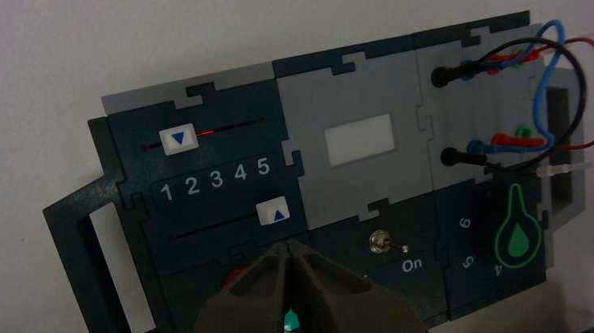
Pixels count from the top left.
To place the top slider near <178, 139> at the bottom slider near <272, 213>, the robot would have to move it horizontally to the right in the image.
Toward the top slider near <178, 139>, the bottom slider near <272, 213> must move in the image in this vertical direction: up.
